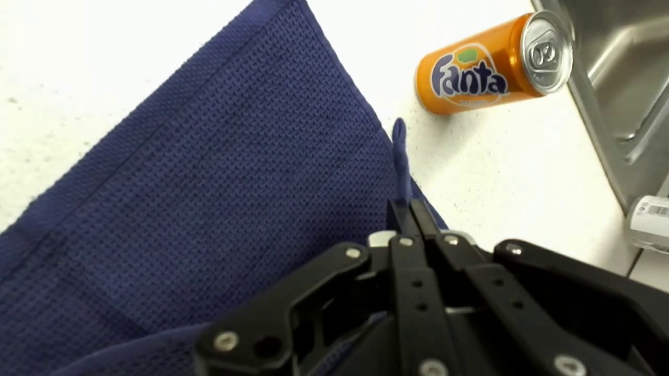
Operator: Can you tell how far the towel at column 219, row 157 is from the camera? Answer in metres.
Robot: 0.249
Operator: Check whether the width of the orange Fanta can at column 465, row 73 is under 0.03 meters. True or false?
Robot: False.
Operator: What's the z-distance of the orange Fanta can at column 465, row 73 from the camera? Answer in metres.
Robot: 0.279
